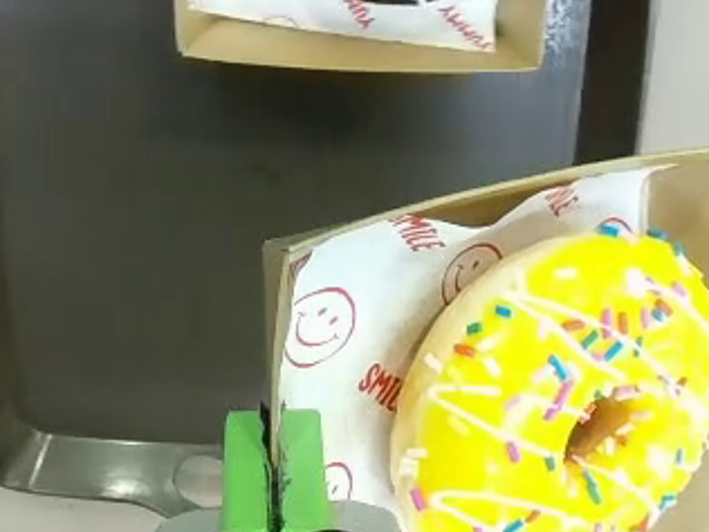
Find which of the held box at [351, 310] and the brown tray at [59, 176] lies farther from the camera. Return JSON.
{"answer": "brown tray"}

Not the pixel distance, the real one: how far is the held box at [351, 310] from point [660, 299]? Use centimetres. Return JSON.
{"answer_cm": 7.1}

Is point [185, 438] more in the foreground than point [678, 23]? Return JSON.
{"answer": false}

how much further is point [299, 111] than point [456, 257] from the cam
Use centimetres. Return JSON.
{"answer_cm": 13.9}

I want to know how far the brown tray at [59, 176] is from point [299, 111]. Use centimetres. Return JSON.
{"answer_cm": 10.4}

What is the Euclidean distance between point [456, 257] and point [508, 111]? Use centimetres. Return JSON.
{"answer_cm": 16.3}

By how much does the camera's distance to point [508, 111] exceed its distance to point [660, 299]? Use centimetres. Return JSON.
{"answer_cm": 14.9}

